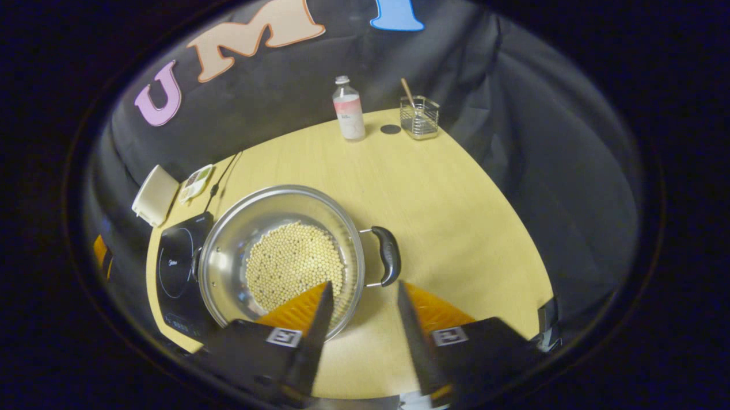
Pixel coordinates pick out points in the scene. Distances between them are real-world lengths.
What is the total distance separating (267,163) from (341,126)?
237mm

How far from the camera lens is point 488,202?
11.95 inches

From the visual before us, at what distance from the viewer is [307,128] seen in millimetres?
552

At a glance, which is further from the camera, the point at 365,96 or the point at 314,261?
the point at 365,96

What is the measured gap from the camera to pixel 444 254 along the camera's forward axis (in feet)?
0.848

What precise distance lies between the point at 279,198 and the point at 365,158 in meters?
0.224

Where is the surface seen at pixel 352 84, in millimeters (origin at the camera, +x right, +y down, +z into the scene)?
(-39, -415, 450)

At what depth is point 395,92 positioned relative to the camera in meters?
0.500

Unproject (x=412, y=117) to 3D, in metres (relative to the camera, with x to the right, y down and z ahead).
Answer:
(0.114, -0.240, 0.390)

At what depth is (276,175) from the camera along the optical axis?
1.379 feet

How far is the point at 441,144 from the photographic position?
42.1 cm

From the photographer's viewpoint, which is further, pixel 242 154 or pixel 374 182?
pixel 242 154

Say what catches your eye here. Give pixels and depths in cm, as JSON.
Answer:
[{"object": "side handle", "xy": [388, 263], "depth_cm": 20.6}]

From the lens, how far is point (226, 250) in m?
0.246

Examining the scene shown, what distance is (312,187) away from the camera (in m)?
0.378

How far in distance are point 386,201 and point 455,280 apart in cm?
19.3

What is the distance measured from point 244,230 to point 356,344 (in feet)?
0.917

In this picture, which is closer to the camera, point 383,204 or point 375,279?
point 375,279
